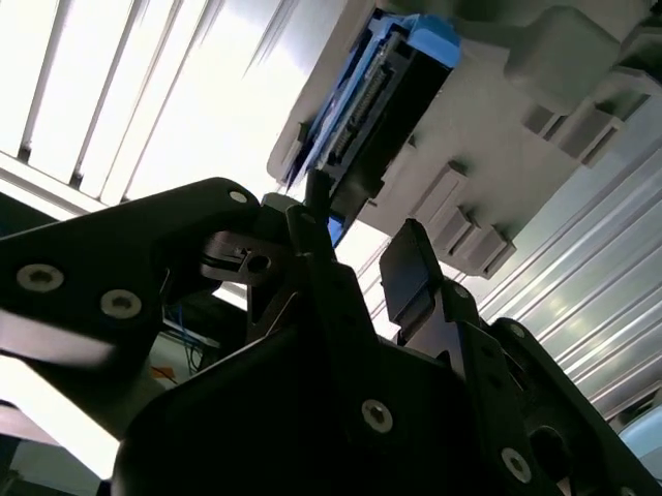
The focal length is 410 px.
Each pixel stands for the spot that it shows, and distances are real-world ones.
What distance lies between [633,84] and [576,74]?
157 mm

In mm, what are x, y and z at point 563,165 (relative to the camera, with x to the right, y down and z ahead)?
(176, -60, 306)

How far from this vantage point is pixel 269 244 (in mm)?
105

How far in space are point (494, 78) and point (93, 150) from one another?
29.7 cm

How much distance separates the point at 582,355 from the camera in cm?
41.9

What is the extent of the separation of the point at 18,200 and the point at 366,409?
16.00 inches

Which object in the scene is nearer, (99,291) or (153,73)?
(99,291)

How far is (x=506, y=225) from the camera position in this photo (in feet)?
1.096

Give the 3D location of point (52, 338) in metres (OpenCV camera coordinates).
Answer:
(-0.042, 0.014, 0.061)

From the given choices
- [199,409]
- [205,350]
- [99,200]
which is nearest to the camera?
[199,409]

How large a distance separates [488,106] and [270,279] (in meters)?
0.241

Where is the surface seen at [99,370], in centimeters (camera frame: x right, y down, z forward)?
(-3.7, 2.0, 6.6)

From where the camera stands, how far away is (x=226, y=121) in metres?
0.298

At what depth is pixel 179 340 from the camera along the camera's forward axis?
1.329 meters

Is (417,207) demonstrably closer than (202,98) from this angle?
No

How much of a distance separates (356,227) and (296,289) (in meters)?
0.252

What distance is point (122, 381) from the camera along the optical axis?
6.8 cm

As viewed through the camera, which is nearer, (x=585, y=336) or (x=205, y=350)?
(x=585, y=336)

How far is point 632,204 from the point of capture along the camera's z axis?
0.330 meters

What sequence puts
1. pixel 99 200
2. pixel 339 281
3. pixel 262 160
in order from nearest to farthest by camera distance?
1. pixel 339 281
2. pixel 262 160
3. pixel 99 200

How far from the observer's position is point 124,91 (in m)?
0.287

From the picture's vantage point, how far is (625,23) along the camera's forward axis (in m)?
0.257

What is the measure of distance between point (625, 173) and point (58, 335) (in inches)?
14.92
